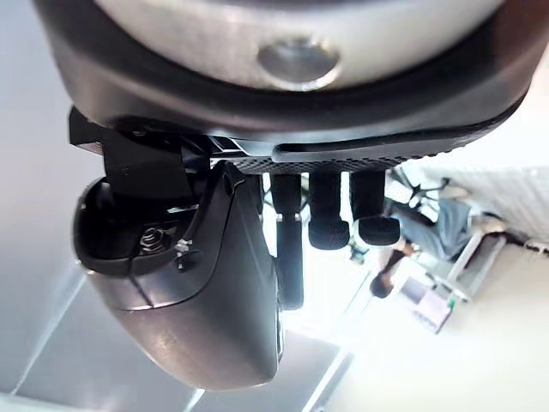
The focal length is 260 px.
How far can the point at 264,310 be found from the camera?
7.9cm

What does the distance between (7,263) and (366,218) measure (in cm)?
107.6

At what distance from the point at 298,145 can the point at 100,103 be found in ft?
0.141

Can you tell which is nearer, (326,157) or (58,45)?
(58,45)

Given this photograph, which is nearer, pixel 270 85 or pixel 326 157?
pixel 270 85

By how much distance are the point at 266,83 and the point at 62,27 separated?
3.1 centimetres

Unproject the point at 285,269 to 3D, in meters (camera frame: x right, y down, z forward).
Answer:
(0.003, 0.032, 0.137)

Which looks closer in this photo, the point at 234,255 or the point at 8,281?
the point at 234,255

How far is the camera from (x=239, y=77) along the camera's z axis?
44 millimetres

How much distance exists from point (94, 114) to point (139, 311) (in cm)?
4.0

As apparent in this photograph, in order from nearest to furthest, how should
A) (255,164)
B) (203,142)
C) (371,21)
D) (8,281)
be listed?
1. (371,21)
2. (203,142)
3. (255,164)
4. (8,281)

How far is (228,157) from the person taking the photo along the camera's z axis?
0.078 meters

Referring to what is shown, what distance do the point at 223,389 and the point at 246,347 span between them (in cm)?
1.8

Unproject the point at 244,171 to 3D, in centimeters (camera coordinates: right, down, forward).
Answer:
(-1.5, -1.6, 10.8)

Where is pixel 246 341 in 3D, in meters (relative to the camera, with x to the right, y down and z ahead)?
(-0.009, 0.036, 0.072)

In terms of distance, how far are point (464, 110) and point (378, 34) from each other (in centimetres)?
2.3

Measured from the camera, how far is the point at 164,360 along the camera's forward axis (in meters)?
0.067

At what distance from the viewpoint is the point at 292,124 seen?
1.93 inches

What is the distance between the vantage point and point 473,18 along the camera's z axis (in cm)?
3.9

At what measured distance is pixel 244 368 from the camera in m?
0.076

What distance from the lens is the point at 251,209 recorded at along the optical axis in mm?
73

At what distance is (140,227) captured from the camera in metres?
0.055

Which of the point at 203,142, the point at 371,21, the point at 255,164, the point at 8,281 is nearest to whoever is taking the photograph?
the point at 371,21
